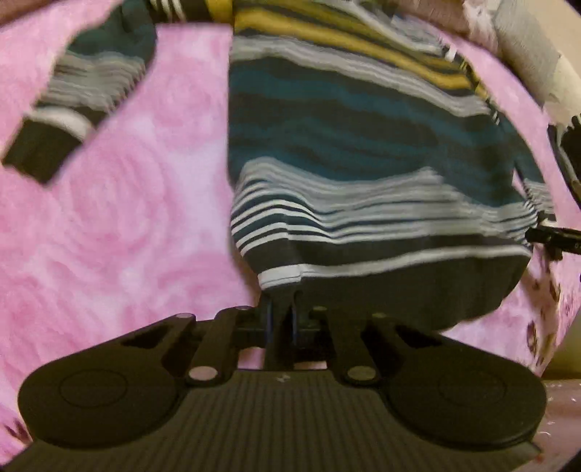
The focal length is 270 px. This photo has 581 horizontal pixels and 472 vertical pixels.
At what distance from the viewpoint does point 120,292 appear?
0.162 m

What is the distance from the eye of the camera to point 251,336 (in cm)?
9.1

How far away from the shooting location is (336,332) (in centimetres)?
8.2

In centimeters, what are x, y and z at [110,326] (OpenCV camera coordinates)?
(-12.7, 6.3, 15.4)

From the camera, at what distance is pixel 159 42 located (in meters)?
0.231

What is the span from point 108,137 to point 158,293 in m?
0.143

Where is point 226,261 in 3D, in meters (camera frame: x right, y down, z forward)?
(-0.045, 0.017, 0.190)

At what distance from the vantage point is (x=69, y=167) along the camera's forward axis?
0.169 m

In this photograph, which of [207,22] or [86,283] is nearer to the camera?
[86,283]

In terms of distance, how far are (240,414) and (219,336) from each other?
1.21 inches

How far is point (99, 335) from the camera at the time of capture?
14.9 centimetres

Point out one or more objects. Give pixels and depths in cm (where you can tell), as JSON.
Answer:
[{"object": "sweater", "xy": [363, 145]}, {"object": "fluffy pink bed cover", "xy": [127, 218], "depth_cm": 17.7}]

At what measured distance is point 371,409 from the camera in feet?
0.163

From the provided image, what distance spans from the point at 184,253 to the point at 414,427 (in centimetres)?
17.6

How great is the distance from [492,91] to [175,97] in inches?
28.32

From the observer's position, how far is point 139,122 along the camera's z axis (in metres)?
0.197

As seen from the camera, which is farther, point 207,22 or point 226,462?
point 207,22
